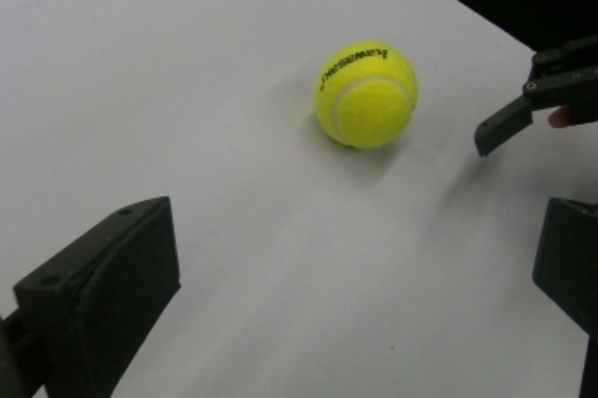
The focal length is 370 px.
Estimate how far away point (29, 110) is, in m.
0.213
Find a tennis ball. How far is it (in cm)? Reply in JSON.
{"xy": [364, 89], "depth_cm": 21.0}
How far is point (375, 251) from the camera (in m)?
0.231
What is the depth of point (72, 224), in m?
0.191
